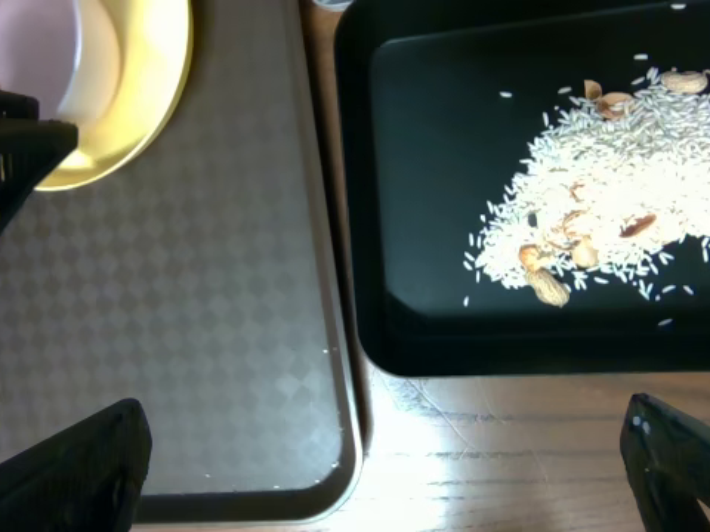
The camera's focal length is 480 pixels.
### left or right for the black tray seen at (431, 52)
right

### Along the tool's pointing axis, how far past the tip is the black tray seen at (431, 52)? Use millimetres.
211

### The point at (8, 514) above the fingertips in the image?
no

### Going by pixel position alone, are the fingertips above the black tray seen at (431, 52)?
no

